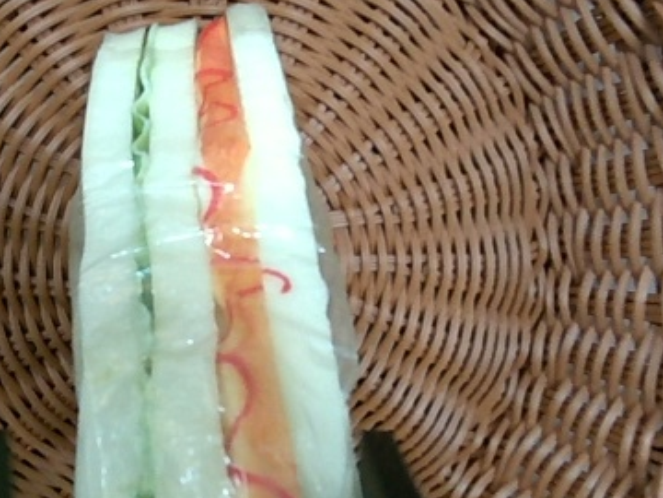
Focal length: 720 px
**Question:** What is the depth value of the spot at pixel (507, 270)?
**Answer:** 235mm

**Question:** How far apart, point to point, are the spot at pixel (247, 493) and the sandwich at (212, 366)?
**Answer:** 24mm

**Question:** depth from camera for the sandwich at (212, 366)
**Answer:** 131mm

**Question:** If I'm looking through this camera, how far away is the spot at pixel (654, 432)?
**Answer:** 212mm

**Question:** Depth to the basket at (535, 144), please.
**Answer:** 232mm

